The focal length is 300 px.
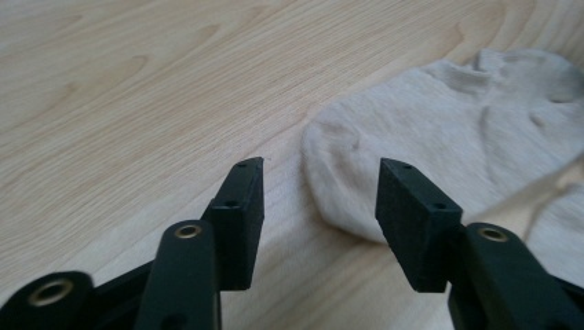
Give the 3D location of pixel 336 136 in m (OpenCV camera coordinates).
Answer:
(0.021, -0.013, 0.141)

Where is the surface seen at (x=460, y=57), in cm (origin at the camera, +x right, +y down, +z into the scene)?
(10.6, -6.9, 18.8)

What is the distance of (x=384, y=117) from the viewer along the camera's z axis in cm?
15.2

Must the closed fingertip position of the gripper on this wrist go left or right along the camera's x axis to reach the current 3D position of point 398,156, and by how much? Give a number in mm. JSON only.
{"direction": "right", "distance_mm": 39}

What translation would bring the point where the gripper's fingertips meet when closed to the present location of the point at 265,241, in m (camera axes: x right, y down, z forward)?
(-0.021, 0.025, 0.013)

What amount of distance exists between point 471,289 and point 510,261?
0.035ft

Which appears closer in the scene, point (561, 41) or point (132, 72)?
point (132, 72)

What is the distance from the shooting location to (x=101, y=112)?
15.9 cm

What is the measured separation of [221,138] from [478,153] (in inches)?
5.09

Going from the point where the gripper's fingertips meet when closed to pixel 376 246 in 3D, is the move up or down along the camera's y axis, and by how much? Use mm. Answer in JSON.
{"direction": "down", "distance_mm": 27}

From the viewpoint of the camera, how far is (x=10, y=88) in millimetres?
165

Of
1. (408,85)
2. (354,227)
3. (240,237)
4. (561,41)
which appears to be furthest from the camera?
(561,41)

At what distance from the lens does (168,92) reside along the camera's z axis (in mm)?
167

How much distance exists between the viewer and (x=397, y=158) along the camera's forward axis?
13.6cm

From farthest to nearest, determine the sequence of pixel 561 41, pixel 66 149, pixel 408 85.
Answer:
pixel 561 41 → pixel 408 85 → pixel 66 149

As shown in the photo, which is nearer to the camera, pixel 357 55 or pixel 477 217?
pixel 477 217

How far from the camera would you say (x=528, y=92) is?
0.548 ft

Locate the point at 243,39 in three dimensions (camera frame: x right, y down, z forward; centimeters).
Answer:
(-3.1, -8.1, 19.1)

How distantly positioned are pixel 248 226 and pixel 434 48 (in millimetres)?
178

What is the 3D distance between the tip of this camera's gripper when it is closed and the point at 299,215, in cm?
2.5

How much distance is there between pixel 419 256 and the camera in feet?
0.245

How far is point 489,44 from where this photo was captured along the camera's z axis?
0.638 ft

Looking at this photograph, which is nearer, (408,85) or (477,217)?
(477,217)

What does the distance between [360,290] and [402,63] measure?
0.446 ft

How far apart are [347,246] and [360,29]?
0.147m

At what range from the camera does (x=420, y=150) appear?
144 mm

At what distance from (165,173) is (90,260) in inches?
1.82
